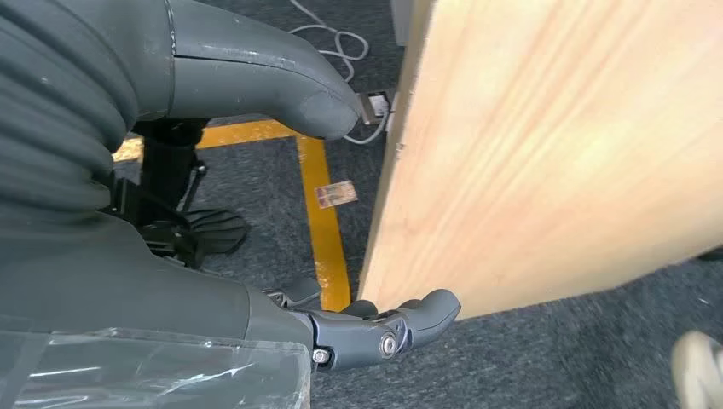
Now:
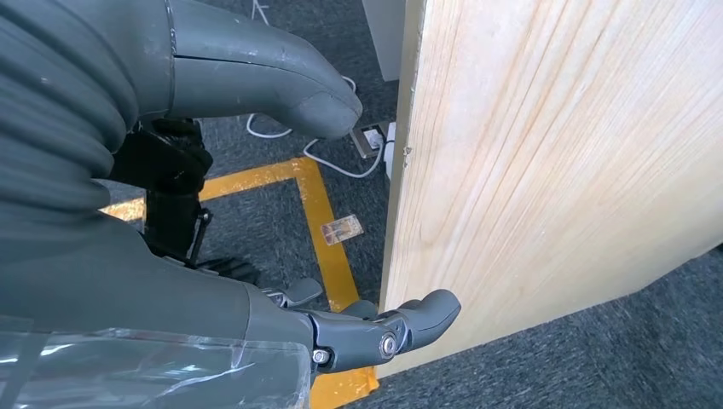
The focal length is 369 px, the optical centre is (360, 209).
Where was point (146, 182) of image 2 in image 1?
[143, 130]
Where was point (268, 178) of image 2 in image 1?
[267, 133]
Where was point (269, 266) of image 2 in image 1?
[261, 222]
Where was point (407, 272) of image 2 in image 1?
[390, 253]
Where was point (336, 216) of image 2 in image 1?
[331, 179]
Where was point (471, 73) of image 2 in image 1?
[472, 82]
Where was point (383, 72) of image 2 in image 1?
[397, 37]
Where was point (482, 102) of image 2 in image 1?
[480, 109]
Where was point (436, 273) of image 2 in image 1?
[418, 257]
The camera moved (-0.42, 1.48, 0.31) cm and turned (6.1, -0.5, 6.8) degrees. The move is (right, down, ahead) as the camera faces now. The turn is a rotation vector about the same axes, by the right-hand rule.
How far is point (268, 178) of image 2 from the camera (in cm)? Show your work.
Same point in image 1: (267, 133)
Lens distortion: small
Without the rotation = (267, 133) rotated by (-6.1, 0.5, -6.8) degrees = (266, 184)
Disparity in y = 184 − 178 = 6 px, too small to triangulate
Depth by eye ≈ 90.3 cm
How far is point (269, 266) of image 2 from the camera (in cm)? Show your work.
Same point in image 1: (261, 222)
Lens distortion: small
Without the rotation = (261, 222) rotated by (-6.1, 0.5, -6.8) degrees = (268, 273)
Disparity in y = 273 − 266 = 7 px, too small to triangulate
Depth by eye ≈ 78.9 cm
